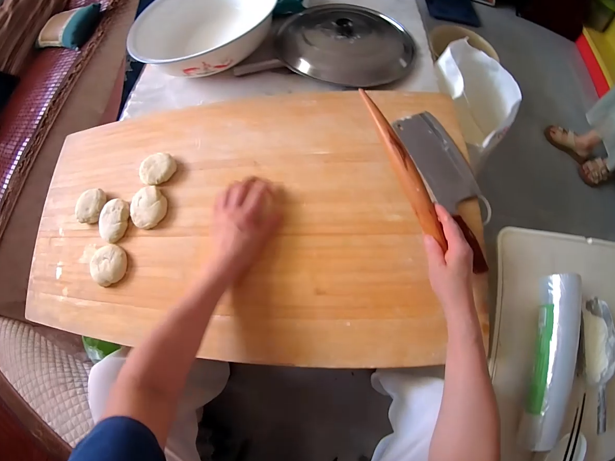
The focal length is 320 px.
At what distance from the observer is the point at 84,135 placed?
64.2 cm

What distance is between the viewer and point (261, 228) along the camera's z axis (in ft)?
1.63

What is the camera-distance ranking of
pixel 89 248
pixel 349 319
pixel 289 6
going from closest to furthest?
pixel 349 319 < pixel 89 248 < pixel 289 6

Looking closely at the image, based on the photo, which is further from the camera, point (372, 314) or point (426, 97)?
point (426, 97)

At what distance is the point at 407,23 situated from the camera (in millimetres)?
650

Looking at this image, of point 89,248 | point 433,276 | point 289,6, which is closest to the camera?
point 433,276

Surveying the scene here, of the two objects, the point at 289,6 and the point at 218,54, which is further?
the point at 289,6

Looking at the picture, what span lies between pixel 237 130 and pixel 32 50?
1408 millimetres

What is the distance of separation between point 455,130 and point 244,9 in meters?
0.57

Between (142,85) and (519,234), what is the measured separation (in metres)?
0.93

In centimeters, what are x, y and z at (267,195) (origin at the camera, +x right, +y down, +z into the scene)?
(-6.5, -5.8, 52.5)

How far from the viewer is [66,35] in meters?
0.83

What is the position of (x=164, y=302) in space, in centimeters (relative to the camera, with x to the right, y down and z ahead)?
(-23.8, 12.3, 49.2)

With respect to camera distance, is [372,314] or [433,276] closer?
[433,276]

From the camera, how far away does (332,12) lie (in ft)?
2.11

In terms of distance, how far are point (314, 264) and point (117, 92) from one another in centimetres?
108.4

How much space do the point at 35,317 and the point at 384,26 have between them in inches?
41.47

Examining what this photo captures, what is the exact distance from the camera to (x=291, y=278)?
479 mm

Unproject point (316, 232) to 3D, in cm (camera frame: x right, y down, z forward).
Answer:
(1.4, 0.2, 50.2)

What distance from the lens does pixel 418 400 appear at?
43.3 cm

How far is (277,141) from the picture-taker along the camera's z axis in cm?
56.4

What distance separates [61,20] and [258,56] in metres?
1.11

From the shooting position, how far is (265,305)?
18.39 inches
